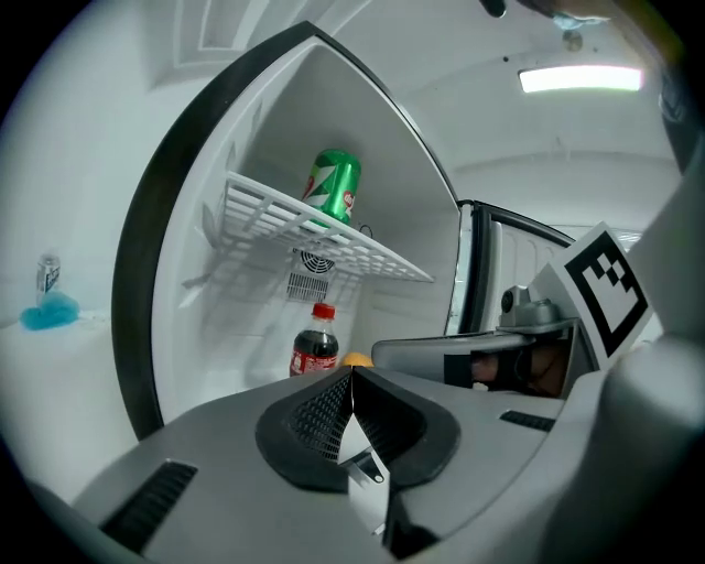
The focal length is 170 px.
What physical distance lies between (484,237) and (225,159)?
38.6cm

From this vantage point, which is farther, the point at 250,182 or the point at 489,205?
the point at 489,205

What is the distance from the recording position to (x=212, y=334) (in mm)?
211

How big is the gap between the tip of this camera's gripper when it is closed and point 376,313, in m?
0.293

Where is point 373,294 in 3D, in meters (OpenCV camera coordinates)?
(0.055, 0.026, 0.411)

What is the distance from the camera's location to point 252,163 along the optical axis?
212mm

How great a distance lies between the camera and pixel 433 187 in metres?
0.257

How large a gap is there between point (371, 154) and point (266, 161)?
0.580 feet

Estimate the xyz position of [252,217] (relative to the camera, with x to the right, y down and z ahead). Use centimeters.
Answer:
(-10.7, -7.3, 15.8)

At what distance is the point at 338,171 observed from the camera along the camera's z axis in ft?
0.566

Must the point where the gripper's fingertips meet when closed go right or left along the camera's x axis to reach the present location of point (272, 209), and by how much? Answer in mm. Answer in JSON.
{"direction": "left", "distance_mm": 79}

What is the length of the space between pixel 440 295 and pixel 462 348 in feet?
0.906

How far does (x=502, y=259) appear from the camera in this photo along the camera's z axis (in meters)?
0.263

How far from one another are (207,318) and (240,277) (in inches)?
3.33

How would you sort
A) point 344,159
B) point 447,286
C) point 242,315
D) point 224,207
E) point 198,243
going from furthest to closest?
point 447,286 → point 242,315 → point 344,159 → point 224,207 → point 198,243

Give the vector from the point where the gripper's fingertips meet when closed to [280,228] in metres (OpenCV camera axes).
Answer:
(-0.092, -0.120, 0.072)

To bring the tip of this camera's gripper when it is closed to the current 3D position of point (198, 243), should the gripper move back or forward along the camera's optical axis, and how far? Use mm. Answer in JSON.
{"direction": "back", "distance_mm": 32}

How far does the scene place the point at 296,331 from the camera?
0.315 metres

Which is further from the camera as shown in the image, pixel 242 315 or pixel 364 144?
pixel 242 315

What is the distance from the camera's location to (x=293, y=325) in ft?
1.013

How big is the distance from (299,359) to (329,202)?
194 millimetres

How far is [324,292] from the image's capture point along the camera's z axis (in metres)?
0.348

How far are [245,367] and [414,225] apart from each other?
0.460 m

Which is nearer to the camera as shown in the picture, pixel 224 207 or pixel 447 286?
pixel 224 207

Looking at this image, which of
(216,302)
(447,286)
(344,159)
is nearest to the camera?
(344,159)

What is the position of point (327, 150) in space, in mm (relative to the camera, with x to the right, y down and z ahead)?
(-30, -170, 176)

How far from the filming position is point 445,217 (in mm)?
319
